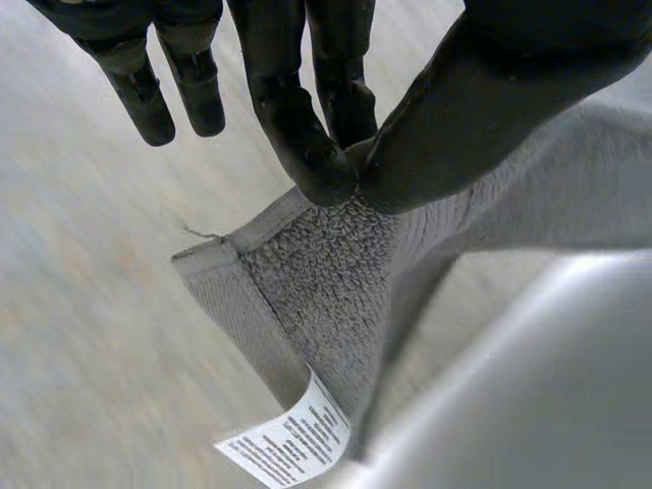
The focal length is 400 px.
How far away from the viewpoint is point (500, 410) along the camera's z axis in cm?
49.4

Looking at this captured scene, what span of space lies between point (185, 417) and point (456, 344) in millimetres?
418

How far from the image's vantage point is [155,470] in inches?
18.47

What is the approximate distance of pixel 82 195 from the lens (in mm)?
516

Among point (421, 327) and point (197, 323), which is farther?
point (421, 327)

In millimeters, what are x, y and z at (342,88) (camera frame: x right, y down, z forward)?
(6, -59, 147)

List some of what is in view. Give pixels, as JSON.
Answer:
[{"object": "white printed label", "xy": [290, 443]}, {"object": "towel", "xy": [326, 276]}]

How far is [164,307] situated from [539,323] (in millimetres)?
557

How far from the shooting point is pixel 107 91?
55.8 cm

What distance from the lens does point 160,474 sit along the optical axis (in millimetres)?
470

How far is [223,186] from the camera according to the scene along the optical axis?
582mm

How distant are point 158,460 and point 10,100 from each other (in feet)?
1.62

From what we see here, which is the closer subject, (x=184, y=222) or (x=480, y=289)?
(x=184, y=222)

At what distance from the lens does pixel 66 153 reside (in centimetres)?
52.2

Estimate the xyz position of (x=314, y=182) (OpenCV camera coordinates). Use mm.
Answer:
(-4, -19, 119)

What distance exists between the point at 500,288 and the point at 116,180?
635 millimetres

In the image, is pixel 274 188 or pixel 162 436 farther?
pixel 274 188

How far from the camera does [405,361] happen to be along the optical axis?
2.003ft
